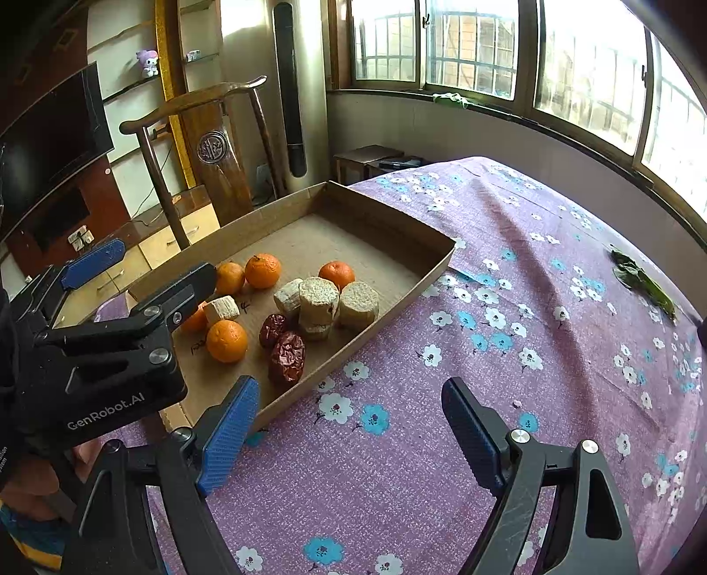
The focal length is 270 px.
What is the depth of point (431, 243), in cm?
28.3
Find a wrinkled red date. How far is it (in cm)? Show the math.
Pixel: (286, 368)
Endpoints: (270, 356), (304, 361)
Apparent size = √((304 - 270)² + (361 - 356)²) = 34 px
Actual size ≈ 2.5 cm
Distance from the camera = focal length · actual size / apparent size = 270 · 2.5 / 34 = 19.9 cm
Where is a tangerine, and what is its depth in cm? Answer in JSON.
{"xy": [226, 340], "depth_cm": 19.6}
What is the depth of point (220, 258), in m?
0.298
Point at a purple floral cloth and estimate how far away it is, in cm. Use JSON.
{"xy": [359, 482], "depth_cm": 15.5}
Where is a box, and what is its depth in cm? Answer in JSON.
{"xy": [320, 224], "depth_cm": 34.4}
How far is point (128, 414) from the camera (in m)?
0.066
